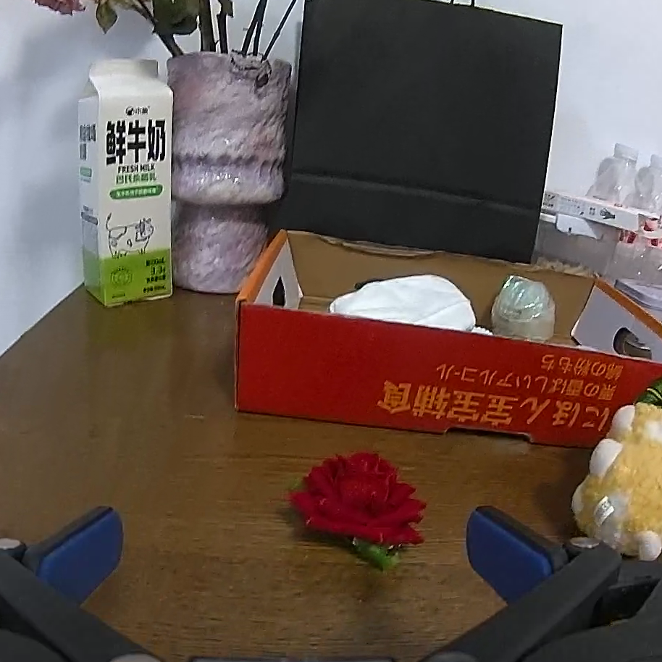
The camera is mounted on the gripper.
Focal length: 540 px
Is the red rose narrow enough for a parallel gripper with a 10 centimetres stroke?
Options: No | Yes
Yes
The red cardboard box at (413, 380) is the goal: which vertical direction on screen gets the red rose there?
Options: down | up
up
